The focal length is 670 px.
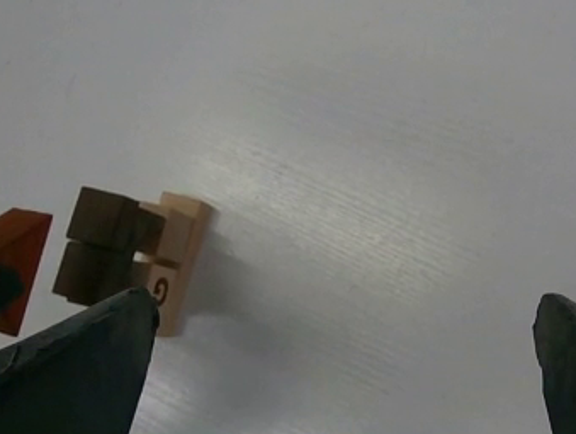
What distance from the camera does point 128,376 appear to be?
14.1 centimetres

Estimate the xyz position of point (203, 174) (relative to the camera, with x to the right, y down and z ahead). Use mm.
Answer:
(-56, -28, 457)

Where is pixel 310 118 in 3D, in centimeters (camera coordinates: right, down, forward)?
(1.5, -6.4, 43.8)

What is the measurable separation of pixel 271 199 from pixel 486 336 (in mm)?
161

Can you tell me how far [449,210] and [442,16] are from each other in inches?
5.05

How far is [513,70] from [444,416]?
0.210 meters

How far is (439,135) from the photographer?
15.95 inches

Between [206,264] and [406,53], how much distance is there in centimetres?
18.8

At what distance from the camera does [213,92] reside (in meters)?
0.468

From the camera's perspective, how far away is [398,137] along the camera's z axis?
41.4 cm

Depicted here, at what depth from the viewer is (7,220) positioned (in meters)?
0.330

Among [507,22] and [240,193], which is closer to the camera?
[507,22]

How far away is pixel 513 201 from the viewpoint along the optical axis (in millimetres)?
380

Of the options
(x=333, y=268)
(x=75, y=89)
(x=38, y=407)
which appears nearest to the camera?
(x=38, y=407)

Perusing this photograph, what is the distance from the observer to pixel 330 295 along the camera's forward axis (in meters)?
0.408

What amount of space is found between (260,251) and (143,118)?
13.5 centimetres

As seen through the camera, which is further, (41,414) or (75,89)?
(75,89)

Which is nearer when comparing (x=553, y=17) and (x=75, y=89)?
(x=553, y=17)

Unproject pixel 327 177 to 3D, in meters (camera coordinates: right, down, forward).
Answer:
(0.026, -0.025, 0.425)

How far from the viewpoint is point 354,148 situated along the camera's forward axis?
423 mm

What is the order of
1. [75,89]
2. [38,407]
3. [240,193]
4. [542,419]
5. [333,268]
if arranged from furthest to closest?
[75,89]
[240,193]
[333,268]
[542,419]
[38,407]

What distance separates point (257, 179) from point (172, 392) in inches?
5.73

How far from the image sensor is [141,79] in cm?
49.2
